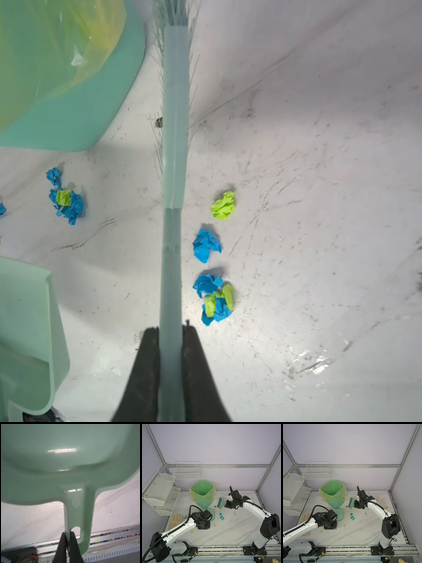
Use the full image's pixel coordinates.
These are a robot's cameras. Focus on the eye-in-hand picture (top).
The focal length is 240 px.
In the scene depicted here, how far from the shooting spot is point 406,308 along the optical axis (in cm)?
21.2

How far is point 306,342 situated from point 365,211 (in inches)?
4.67

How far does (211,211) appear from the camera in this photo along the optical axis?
0.253m

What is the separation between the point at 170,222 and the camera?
0.310 feet

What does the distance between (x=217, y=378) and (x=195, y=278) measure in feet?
0.333

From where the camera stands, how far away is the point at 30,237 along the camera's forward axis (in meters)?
0.353

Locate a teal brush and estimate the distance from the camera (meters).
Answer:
(176, 145), 0.090 meters

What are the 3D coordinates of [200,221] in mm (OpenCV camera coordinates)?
(-13, 11, 258)

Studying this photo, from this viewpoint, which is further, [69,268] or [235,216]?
[69,268]

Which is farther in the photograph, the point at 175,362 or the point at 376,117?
the point at 376,117

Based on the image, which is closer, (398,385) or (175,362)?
(175,362)

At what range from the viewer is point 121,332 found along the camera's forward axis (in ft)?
0.996

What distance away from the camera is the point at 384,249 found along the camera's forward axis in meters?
0.213

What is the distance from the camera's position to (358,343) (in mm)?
223

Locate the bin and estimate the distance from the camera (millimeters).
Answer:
(67, 116), 215 millimeters

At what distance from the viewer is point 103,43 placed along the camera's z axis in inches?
7.06

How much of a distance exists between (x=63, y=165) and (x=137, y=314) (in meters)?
0.224

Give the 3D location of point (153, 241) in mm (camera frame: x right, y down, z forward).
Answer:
(-70, 34, 278)

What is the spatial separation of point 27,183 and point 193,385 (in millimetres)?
419
